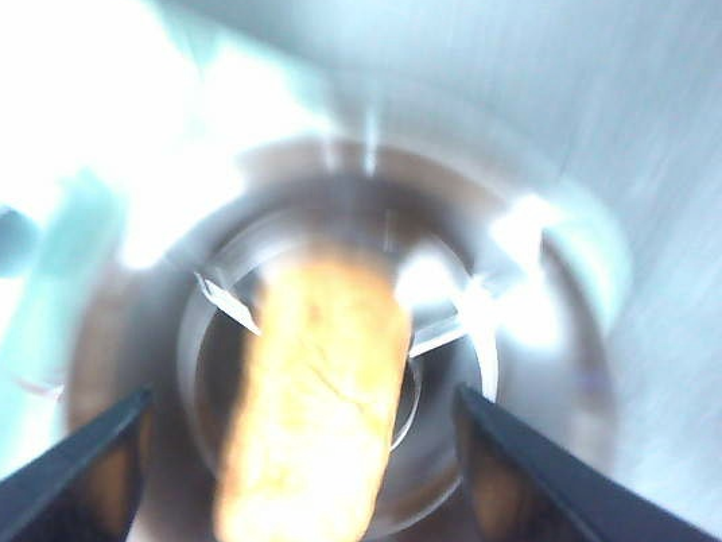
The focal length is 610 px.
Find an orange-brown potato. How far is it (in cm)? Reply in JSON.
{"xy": [313, 405], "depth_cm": 16.7}
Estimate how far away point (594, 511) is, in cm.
7.7
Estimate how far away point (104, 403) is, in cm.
23.1
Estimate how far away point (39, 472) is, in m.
0.09
